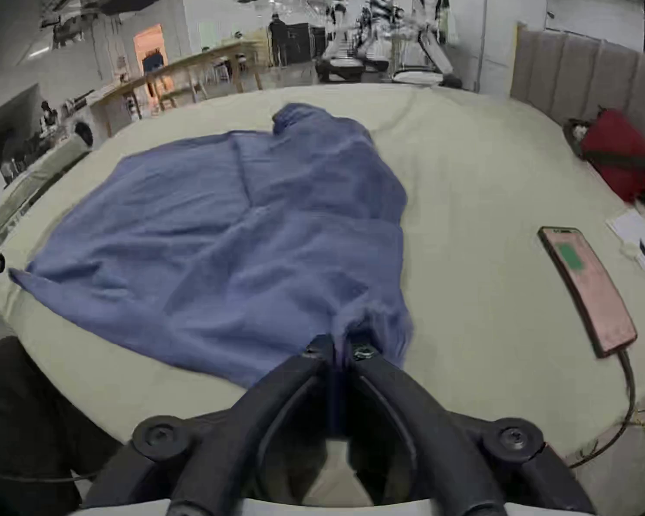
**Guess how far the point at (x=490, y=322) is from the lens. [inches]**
about 6.3 inches

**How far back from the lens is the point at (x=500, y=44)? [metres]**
about 1.466 metres

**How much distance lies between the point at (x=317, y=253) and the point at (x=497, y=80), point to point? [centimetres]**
about 317.8 centimetres

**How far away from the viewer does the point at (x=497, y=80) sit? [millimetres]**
about 1785 millimetres

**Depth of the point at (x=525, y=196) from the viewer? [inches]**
about 10.0 inches

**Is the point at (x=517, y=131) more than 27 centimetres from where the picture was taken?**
yes

